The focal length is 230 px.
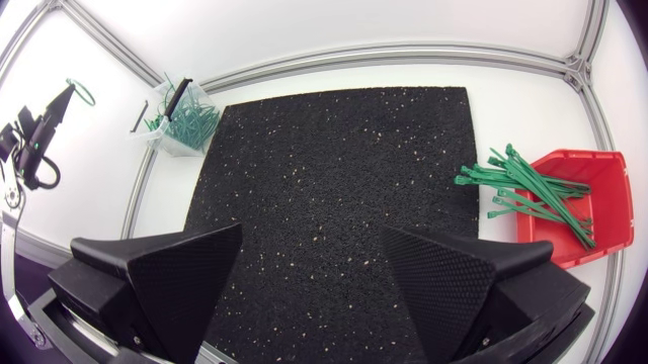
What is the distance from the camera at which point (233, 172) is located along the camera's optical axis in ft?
1.610

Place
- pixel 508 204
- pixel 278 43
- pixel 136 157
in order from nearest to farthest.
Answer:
pixel 508 204 → pixel 278 43 → pixel 136 157

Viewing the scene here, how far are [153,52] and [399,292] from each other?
0.931 meters

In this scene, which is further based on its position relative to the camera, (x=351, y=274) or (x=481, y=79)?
(x=481, y=79)

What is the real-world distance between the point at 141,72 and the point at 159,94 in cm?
19.6

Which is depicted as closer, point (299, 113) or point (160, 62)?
point (299, 113)

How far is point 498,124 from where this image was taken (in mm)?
314

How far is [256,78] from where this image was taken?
0.604m

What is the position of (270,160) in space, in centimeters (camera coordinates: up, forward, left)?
(2.1, 46.1, 8.8)

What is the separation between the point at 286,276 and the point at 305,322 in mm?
85

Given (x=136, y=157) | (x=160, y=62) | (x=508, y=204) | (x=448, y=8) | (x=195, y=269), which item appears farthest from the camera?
(x=136, y=157)

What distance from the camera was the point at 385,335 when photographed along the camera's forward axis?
25.8 cm

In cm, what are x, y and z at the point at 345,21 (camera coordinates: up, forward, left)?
(32.8, 42.7, -6.9)

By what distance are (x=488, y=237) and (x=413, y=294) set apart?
29.8cm

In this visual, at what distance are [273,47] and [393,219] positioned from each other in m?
0.503

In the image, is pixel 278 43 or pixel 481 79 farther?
pixel 278 43

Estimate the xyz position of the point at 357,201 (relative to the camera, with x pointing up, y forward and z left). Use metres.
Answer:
(-0.049, 0.358, -0.069)

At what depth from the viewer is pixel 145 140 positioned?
17.93 inches

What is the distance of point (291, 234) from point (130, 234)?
675 millimetres

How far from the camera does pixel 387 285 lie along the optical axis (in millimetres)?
290

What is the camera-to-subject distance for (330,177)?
1.293 ft

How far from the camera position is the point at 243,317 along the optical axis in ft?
1.139

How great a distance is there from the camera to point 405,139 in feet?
1.204
